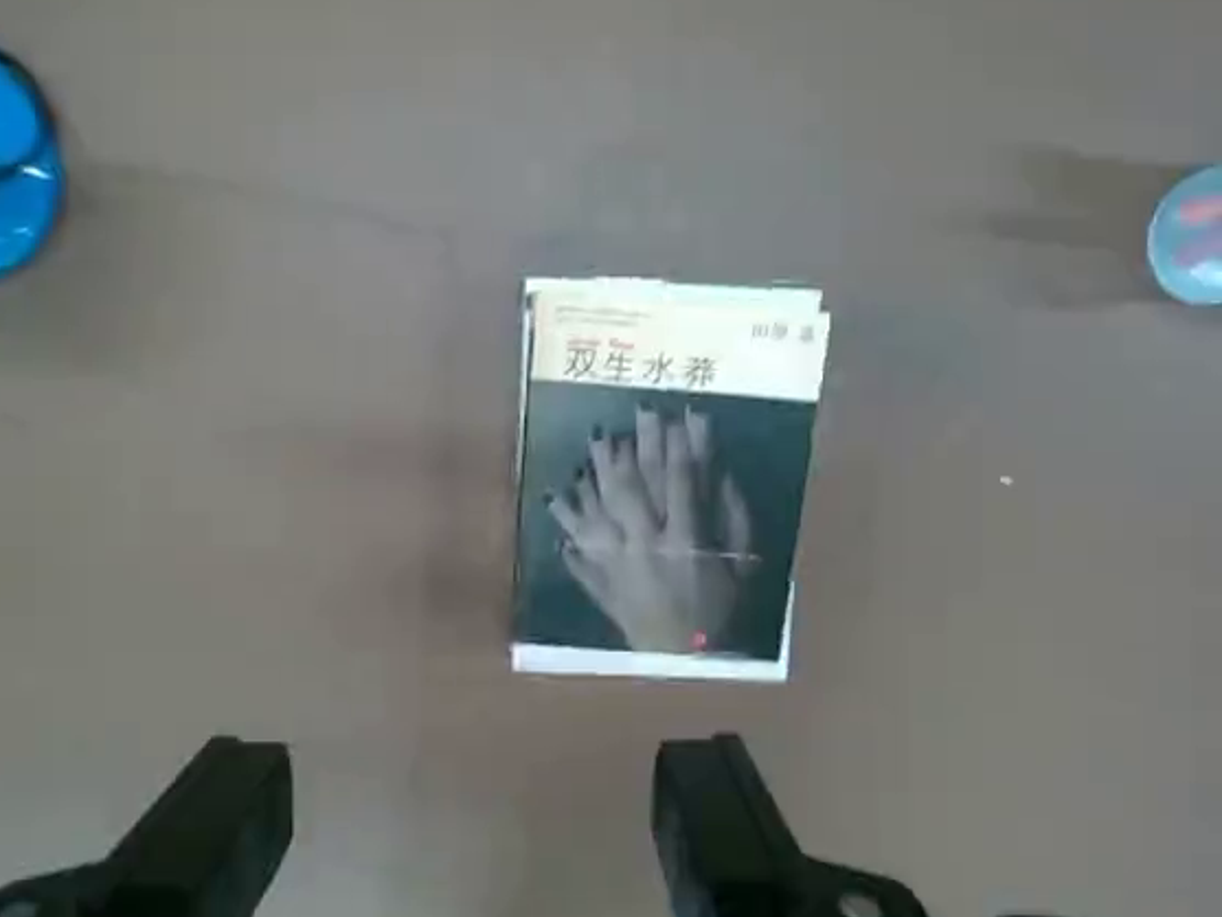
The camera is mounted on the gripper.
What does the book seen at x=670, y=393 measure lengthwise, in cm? 23.5
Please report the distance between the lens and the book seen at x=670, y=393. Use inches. 19.1
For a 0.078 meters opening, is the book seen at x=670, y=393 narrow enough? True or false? False.
